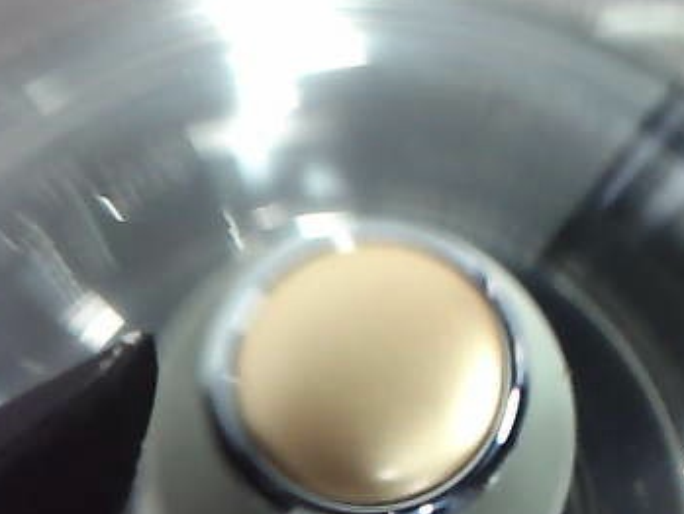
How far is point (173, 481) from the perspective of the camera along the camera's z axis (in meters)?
0.150

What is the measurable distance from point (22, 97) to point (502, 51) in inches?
4.77

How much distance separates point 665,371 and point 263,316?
0.509ft

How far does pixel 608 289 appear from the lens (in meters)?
0.258

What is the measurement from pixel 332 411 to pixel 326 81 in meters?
0.121

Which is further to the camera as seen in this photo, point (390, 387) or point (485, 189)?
point (485, 189)

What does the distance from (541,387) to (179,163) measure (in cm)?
11.4

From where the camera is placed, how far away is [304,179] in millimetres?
245

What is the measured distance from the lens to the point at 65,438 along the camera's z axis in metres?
0.112

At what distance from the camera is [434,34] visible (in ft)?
0.786

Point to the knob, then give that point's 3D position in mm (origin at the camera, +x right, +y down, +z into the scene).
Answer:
(371, 377), at (5, 18, 138)

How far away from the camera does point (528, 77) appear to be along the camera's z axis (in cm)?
23.6

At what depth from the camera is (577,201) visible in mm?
247

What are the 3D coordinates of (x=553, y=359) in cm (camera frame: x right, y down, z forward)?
(3.8, 1.9, 16.0)

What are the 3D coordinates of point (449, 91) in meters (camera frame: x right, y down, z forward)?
(0.029, -0.046, 0.241)

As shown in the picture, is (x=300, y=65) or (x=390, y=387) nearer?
(x=390, y=387)

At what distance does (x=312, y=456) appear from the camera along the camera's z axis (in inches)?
5.21

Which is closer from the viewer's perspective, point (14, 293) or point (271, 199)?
point (14, 293)
